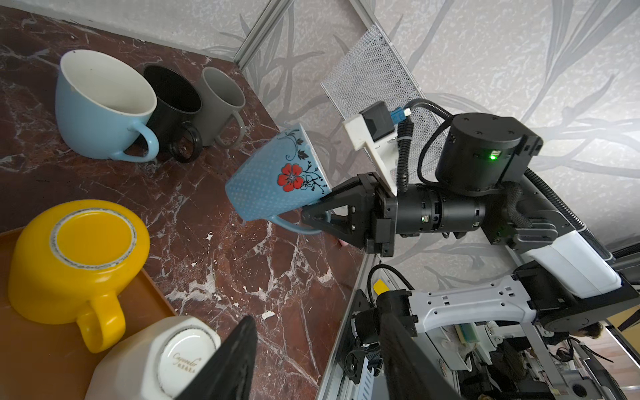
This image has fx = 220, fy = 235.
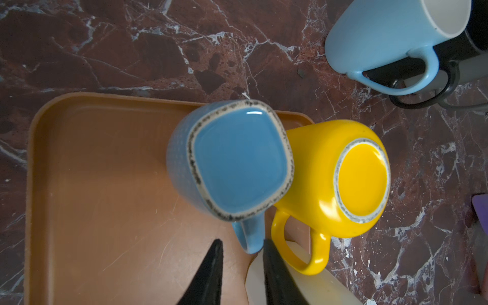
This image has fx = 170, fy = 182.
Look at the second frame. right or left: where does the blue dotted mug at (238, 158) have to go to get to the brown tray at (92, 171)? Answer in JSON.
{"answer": "left"}

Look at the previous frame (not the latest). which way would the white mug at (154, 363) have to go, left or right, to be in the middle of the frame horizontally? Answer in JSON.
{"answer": "right"}

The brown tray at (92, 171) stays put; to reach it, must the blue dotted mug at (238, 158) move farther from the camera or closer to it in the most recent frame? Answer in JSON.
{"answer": "farther"}

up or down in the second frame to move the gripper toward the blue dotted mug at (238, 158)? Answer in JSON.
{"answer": "up"}

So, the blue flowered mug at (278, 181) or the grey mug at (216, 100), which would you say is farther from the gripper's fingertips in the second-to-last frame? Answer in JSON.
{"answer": "grey mug"}

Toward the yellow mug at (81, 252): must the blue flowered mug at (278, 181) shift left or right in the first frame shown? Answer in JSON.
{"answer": "left"}

